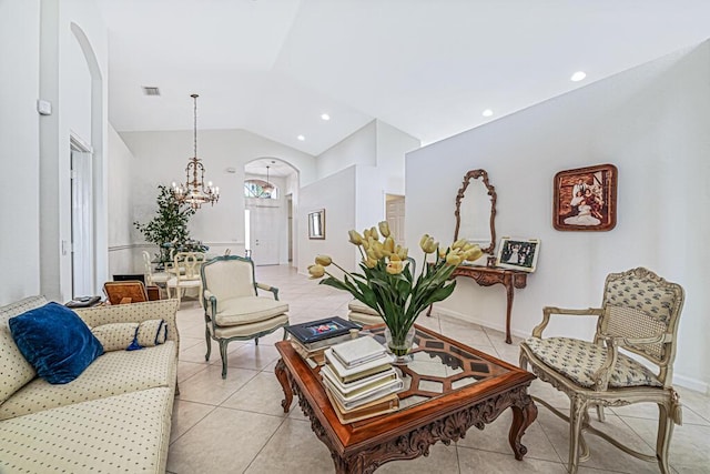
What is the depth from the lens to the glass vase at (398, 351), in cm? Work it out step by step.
Edge pixels: (411, 326), (411, 361)
True span across the view ≈ 18.9 cm
Apparent span = 361 − 326 = 35 px
Focal length ≈ 300 px
Depth = focal length × true span ÷ apparent span = 300 × 18.9 ÷ 35 = 162.0 cm
